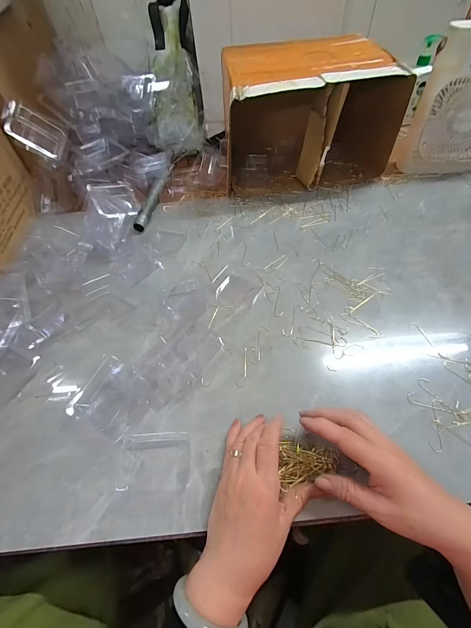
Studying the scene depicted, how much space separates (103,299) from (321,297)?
14.37 inches

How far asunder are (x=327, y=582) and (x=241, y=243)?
55.3 centimetres

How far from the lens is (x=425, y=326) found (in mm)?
411

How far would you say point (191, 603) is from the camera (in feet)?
0.749

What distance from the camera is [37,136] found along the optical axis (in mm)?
582

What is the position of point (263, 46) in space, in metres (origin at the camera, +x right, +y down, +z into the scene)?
(0.061, -0.576, 0.601)

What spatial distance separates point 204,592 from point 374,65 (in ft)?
2.661

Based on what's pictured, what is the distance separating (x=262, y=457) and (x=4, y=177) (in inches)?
27.63

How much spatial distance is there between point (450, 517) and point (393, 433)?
3.79 inches

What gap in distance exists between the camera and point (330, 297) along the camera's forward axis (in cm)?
45.1

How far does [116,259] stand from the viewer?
525 mm

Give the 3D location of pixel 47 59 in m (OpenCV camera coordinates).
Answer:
(-0.390, -0.529, 0.581)

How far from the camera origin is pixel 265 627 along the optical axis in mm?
769

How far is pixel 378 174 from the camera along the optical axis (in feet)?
2.166

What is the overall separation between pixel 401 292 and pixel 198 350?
1.106 feet

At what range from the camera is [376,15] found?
2.435 feet

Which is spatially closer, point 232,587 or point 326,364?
point 232,587

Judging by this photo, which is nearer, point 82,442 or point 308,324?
point 82,442

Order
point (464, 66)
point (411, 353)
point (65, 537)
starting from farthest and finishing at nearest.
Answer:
point (464, 66), point (411, 353), point (65, 537)

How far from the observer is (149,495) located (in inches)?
11.95

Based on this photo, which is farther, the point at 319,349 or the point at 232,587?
the point at 319,349

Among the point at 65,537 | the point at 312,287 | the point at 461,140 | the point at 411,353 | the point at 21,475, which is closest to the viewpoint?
the point at 65,537

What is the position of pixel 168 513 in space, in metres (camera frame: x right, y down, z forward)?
(-0.071, 0.209, 0.293)
